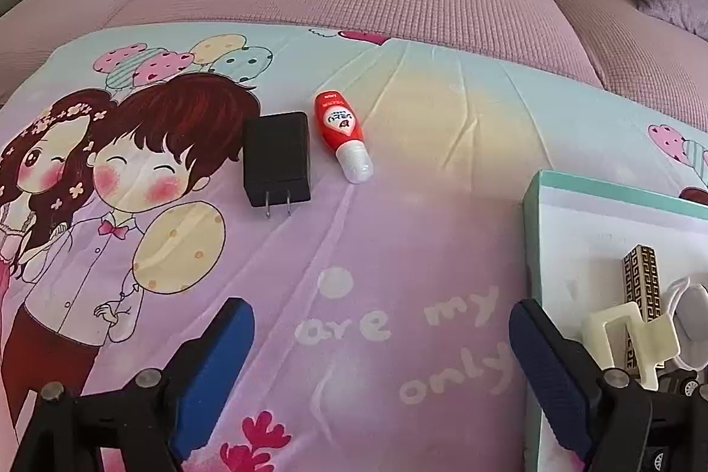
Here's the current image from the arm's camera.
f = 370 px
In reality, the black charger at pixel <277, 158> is 1.6 inches wide.
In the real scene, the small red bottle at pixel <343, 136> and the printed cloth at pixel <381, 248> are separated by 3.1 inches, point to point.
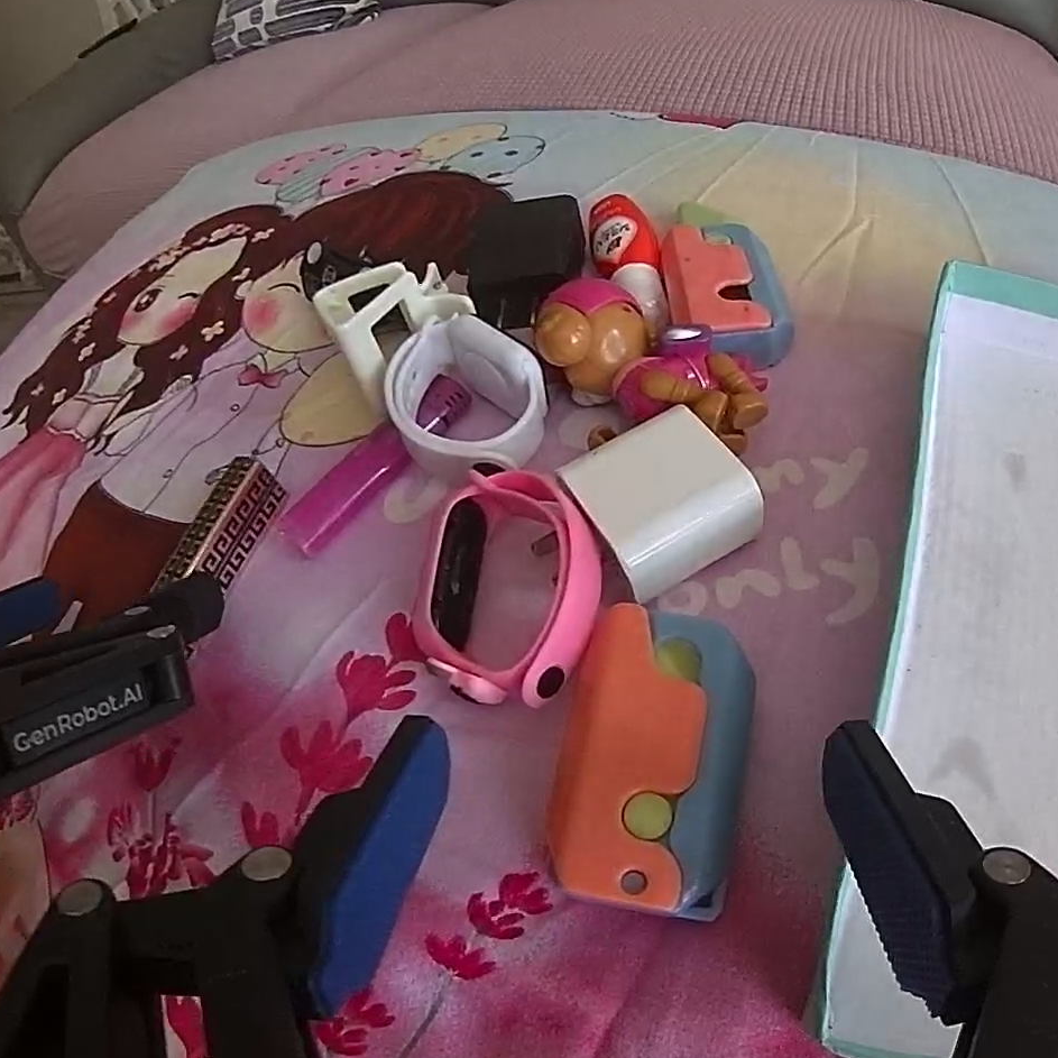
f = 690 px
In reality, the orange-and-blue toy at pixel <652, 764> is 1.6 inches wide.
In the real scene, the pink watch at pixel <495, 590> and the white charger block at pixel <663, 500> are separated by 2.2 inches, point to point.
